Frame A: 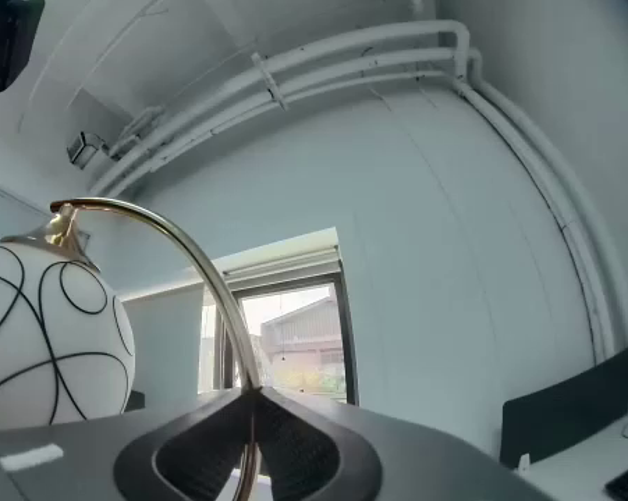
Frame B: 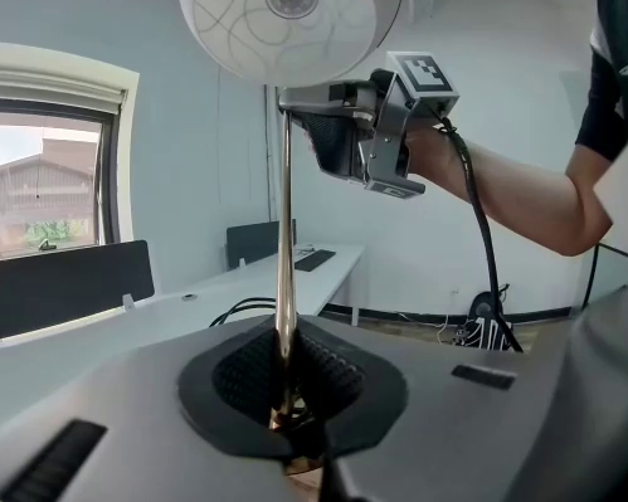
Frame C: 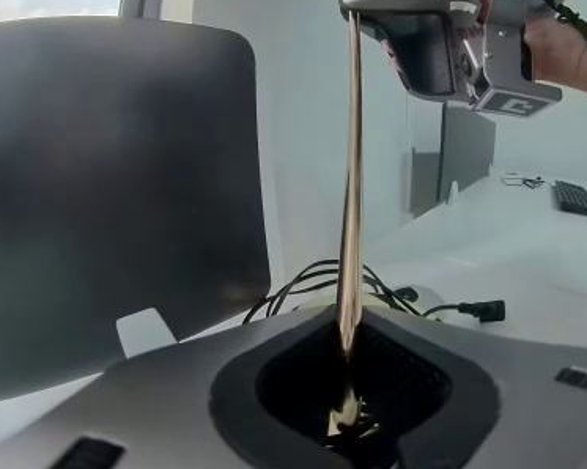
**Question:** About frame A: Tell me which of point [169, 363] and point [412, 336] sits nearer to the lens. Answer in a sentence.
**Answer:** Between point [169, 363] and point [412, 336], the one that comes first in depth is point [412, 336].

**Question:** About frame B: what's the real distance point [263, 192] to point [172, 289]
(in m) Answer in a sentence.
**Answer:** Taking depth into account, point [263, 192] and point [172, 289] are 0.959 m apart.

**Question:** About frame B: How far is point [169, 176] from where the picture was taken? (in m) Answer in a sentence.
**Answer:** The range from the camera to point [169, 176] is 0.675 m.

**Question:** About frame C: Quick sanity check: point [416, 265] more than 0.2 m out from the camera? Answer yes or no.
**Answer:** Yes

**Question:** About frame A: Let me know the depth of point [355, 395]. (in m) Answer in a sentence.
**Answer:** From where the picture was taken, point [355, 395] is about 0.808 m away.

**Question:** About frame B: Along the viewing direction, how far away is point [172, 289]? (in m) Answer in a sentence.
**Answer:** Measured from the camera, point [172, 289] is 0.744 m away.

